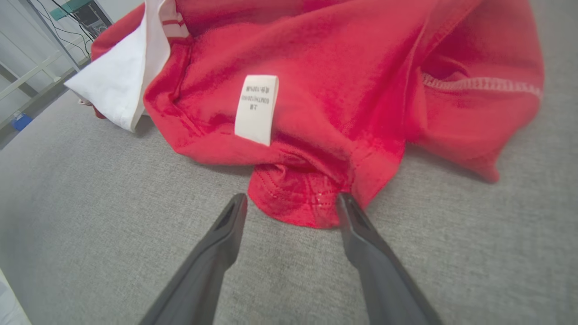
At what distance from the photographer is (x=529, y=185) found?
3.50 inches

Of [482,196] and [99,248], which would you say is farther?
[99,248]

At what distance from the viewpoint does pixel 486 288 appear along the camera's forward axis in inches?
2.96

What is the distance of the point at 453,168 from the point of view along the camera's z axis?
10.2 cm

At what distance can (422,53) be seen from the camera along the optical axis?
4.23 inches

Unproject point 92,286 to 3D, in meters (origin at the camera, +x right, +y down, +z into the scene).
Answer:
(-0.123, 0.079, 0.135)

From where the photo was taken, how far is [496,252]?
80 mm

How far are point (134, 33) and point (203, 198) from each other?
175 millimetres

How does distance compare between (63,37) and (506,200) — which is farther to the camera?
(63,37)

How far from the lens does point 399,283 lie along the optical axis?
59 millimetres

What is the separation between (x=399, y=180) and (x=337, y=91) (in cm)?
5.6

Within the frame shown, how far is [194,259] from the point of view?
0.236 ft

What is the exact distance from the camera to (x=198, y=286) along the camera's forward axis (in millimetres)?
65

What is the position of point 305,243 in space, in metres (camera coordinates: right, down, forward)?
(0.008, 0.038, 0.104)

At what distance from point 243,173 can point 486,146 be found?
119 mm

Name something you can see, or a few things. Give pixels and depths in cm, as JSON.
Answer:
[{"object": "care label", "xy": [257, 109], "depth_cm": 10.7}]

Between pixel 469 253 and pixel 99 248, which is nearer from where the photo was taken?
pixel 469 253

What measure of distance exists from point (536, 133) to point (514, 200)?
0.041 metres
